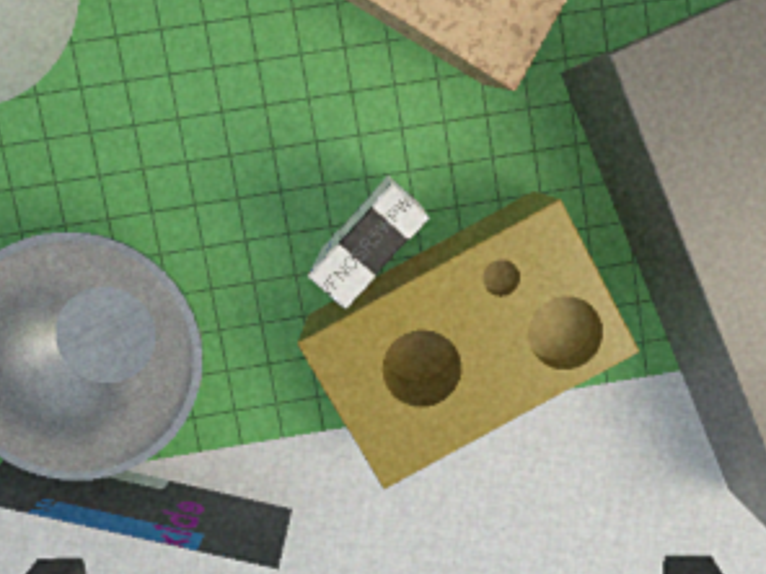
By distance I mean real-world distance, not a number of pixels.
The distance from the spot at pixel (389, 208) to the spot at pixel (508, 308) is 5.4cm.
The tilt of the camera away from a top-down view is 10°.
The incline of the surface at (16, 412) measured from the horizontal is 61°.
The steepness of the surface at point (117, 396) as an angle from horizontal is 41°.
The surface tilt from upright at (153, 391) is 44°.
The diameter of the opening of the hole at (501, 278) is 1.2cm.
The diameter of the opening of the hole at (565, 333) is 2.4cm.
